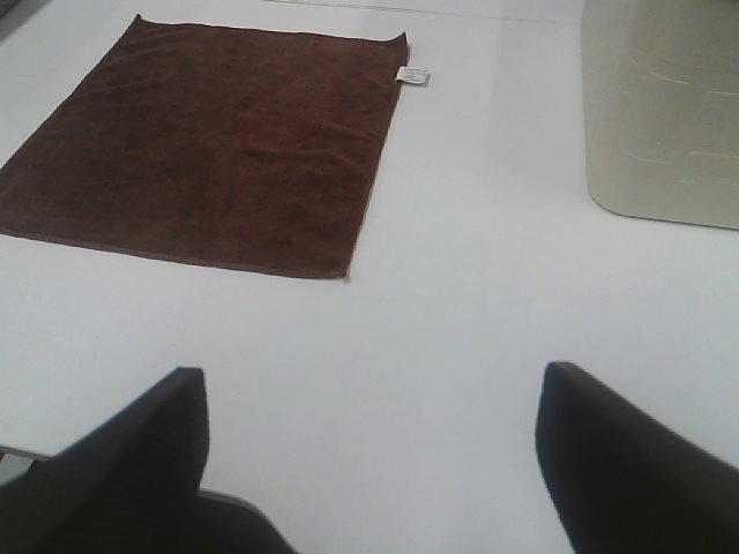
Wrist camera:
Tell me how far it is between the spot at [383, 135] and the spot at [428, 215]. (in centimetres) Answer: 11.3 cm
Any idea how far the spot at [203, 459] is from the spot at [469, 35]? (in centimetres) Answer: 64.8 cm
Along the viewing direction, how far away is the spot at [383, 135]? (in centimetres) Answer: 55.7 cm
